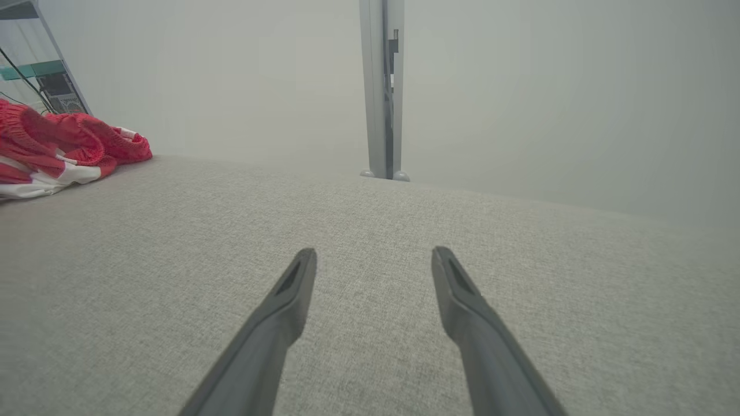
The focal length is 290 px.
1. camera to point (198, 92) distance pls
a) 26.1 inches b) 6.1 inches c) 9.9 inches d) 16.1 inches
a
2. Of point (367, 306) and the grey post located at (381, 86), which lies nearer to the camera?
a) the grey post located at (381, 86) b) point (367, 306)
b
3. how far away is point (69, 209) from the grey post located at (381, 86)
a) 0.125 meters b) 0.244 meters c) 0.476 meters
c
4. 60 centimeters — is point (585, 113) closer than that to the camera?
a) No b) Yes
b
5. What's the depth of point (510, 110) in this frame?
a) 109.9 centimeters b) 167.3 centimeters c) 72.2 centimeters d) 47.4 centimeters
d
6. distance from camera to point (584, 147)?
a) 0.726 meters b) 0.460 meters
b
